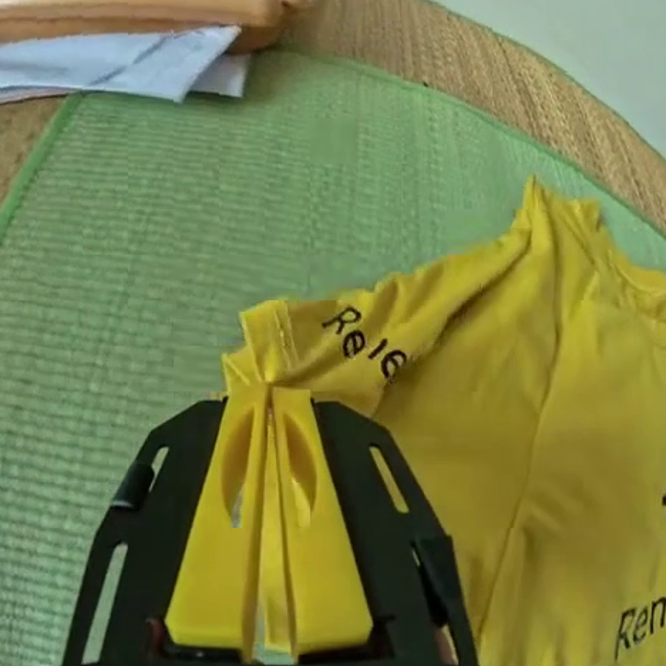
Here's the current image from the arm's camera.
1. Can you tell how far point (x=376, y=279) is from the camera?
202 mm.
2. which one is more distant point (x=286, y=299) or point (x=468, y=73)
Point (x=468, y=73).
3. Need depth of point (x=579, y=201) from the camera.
294 mm.
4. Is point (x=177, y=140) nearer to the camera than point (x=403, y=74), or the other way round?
Point (x=177, y=140).
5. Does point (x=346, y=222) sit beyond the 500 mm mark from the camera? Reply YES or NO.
NO.
